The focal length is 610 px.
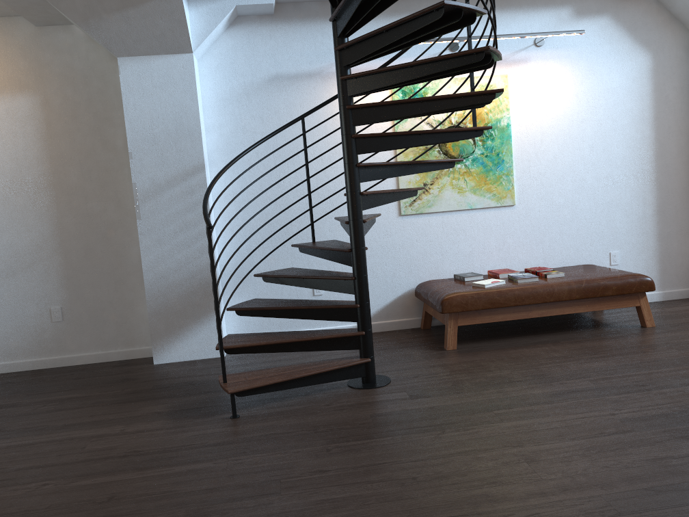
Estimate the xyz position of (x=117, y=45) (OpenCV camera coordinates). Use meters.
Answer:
(-1.80, -1.69, 4.80)

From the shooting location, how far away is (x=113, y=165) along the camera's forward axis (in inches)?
206

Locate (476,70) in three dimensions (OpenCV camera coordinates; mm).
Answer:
(814, -1158, 3726)

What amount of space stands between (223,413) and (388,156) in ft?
9.21

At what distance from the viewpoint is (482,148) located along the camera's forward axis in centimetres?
559

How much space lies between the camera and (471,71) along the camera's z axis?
3737 mm

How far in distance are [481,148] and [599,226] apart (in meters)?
1.39

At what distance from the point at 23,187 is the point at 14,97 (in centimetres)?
76

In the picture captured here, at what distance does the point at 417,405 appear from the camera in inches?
143

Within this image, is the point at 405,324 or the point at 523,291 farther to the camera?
the point at 405,324

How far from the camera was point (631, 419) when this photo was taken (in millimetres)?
3165

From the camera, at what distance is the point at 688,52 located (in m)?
5.75

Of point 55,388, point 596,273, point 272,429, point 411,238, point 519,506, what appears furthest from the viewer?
point 411,238

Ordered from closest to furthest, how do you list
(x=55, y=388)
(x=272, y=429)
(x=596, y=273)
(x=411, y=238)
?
1. (x=272, y=429)
2. (x=55, y=388)
3. (x=596, y=273)
4. (x=411, y=238)

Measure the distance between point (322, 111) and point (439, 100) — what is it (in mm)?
1777

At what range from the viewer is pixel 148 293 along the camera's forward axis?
16.7ft

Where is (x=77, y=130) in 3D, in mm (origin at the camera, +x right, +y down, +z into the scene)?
(-2283, -1090, 5186)

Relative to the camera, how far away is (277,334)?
4223 millimetres

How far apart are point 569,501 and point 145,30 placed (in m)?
4.35

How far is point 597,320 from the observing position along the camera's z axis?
5.37m

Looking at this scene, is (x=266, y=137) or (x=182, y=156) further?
(x=182, y=156)

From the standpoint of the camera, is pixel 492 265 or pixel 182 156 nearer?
pixel 182 156

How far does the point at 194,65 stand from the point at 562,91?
3.33 m
